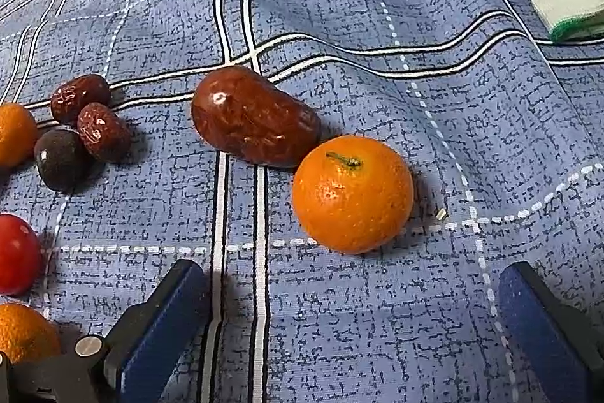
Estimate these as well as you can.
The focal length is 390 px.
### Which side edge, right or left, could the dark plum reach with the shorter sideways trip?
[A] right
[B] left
[B]

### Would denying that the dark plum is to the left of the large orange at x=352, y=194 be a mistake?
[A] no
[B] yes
[B]

